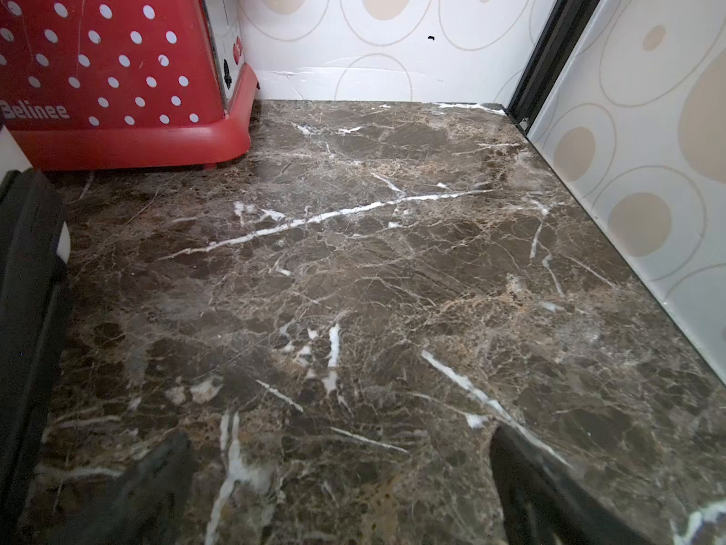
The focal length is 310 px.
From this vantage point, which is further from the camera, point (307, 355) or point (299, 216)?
point (299, 216)

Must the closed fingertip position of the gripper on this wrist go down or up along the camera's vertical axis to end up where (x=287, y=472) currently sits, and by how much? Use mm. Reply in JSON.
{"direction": "down", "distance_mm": 38}

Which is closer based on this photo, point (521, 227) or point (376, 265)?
point (376, 265)

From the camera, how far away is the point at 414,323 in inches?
7.83

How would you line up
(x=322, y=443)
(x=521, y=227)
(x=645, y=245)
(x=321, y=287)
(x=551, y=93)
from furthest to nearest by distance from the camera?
(x=551, y=93)
(x=645, y=245)
(x=521, y=227)
(x=321, y=287)
(x=322, y=443)

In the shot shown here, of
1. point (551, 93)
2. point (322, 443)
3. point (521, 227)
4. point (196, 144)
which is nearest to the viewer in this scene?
point (322, 443)

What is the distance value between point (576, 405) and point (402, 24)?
0.385 meters

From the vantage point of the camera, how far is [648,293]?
9.35 inches

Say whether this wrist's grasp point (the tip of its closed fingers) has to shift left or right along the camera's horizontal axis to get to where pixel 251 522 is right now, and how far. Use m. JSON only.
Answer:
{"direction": "left", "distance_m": 0.043}

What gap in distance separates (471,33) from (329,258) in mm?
333

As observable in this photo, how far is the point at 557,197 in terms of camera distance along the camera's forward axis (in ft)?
0.963

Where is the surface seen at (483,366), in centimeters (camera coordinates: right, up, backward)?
(7.0, -5.2, -18.8)

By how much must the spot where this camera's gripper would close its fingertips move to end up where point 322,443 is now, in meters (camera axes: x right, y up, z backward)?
(-0.014, -0.030, -0.057)

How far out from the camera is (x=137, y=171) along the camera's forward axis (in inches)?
9.82

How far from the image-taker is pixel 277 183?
262 millimetres

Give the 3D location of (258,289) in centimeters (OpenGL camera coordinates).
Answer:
(-7.0, -1.1, -19.9)

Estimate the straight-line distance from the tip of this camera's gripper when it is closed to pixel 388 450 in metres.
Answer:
0.071

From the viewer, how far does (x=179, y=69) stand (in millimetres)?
200

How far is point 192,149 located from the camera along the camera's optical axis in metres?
0.231

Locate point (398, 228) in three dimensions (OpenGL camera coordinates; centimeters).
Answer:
(2.7, 3.3, -24.8)

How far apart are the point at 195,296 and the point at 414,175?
21.0cm

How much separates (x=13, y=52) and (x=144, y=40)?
3.10 inches

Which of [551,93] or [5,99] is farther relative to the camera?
[551,93]

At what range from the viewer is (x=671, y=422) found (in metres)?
0.183

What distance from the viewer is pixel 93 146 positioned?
0.213 metres

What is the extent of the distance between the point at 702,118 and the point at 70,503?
1.562ft

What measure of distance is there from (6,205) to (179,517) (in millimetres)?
135
